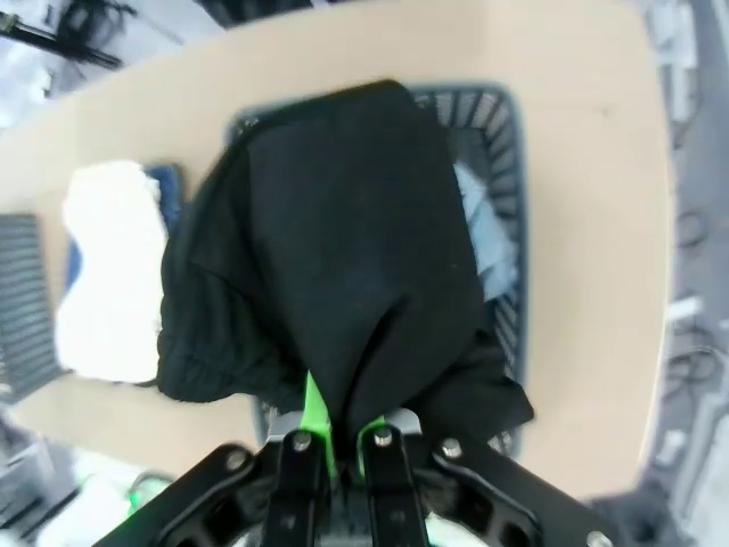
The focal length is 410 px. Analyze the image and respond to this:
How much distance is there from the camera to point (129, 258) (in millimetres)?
412

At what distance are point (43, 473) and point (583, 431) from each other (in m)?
2.767

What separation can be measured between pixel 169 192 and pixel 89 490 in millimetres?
852

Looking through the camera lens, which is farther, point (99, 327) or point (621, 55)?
point (99, 327)

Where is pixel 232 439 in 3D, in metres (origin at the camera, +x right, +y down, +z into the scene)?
(-0.173, 0.204, 0.502)

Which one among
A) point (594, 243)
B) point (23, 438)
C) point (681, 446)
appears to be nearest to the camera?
point (594, 243)

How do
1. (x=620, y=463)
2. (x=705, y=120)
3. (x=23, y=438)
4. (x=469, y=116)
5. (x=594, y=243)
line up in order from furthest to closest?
1. (x=23, y=438)
2. (x=705, y=120)
3. (x=620, y=463)
4. (x=594, y=243)
5. (x=469, y=116)

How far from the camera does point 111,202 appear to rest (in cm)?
39.5

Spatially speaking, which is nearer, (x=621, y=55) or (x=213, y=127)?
(x=621, y=55)

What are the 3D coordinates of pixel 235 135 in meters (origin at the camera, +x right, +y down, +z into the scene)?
(-0.100, -0.115, 0.297)

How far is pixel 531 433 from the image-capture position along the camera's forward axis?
422 mm

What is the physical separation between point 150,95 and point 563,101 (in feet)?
1.567

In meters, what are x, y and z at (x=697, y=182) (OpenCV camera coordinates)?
(1.135, -0.345, 1.055)

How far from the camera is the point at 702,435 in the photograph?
45.85 inches

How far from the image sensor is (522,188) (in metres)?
0.263

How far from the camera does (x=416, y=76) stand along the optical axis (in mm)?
377

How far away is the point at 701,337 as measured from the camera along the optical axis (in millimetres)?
1144

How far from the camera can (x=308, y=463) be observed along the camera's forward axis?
0.096 meters

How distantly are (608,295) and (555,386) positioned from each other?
113 mm

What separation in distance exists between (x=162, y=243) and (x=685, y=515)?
200.1 cm

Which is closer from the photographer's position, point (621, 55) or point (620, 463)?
point (621, 55)

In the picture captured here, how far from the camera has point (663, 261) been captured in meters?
0.358

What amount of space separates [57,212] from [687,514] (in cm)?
219.4
